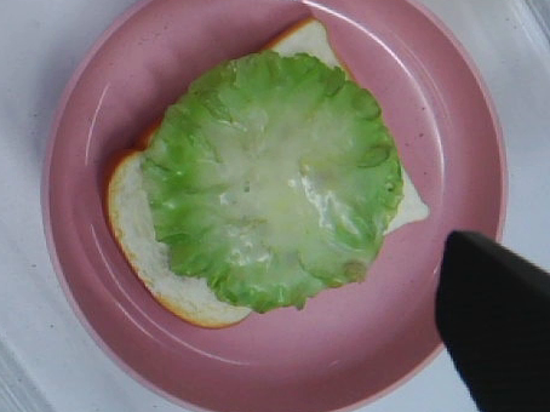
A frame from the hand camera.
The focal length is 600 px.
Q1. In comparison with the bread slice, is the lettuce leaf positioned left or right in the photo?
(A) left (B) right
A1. B

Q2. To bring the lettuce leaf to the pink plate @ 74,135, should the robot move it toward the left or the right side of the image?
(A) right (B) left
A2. B

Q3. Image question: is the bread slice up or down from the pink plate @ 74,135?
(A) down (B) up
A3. A

